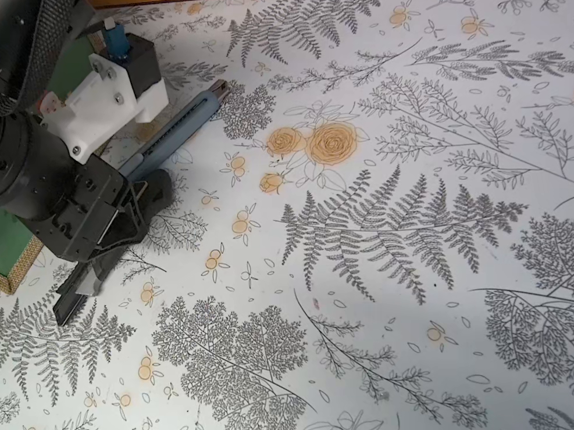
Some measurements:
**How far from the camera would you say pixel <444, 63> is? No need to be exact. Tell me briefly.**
The range from the camera to pixel <444, 63> is 36cm.

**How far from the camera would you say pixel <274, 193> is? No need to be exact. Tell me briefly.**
The range from the camera to pixel <274, 193> is 33cm.

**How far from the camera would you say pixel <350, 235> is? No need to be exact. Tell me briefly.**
The range from the camera to pixel <350, 235> is 31cm.

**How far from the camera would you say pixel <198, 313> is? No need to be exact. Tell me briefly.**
The range from the camera to pixel <198, 313> is 29cm.

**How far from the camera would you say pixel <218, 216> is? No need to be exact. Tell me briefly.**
The range from the camera to pixel <218, 216> is 33cm.

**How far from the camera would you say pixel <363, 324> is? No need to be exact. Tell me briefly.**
The range from the camera to pixel <363, 324> is 27cm.

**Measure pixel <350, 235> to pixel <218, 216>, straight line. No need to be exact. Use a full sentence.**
The vector from pixel <350, 235> to pixel <218, 216> has a length of 11cm.

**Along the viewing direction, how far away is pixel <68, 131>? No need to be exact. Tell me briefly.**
The photo places pixel <68, 131> at a depth of 25cm.

